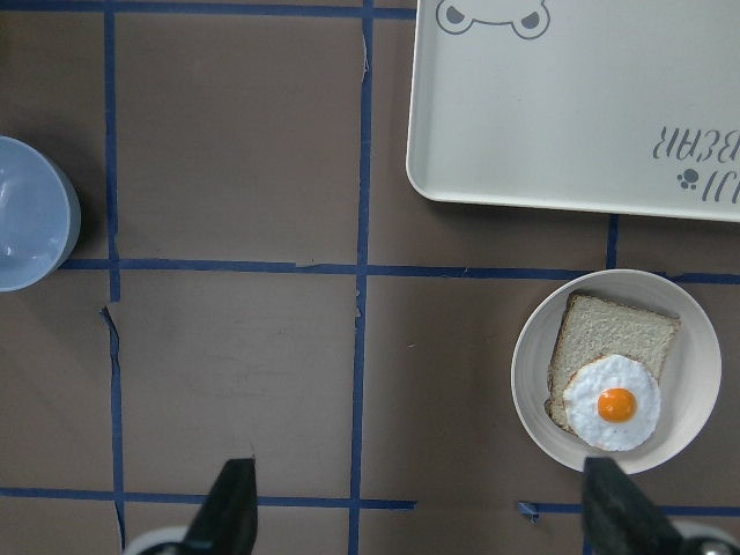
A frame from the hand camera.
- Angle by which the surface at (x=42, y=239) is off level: 1 degree
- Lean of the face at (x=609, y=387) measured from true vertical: 75 degrees
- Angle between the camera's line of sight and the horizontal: 84 degrees
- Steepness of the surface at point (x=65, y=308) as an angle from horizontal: 0 degrees
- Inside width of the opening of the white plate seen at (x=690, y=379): 0.186 metres
